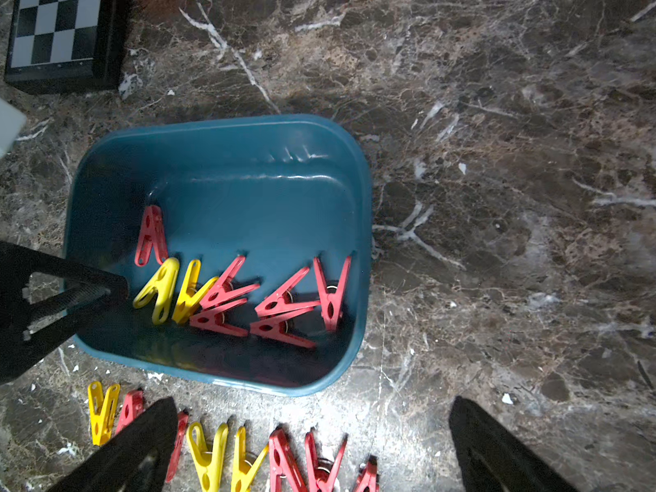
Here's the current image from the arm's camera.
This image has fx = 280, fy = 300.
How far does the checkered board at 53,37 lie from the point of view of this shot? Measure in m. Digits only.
0.286

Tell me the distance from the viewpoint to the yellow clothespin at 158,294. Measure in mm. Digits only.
247

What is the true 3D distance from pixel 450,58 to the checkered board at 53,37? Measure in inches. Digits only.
16.0

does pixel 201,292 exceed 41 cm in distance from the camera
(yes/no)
No.

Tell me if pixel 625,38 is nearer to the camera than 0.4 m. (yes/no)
Yes.

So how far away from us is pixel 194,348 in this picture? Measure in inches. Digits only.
8.4

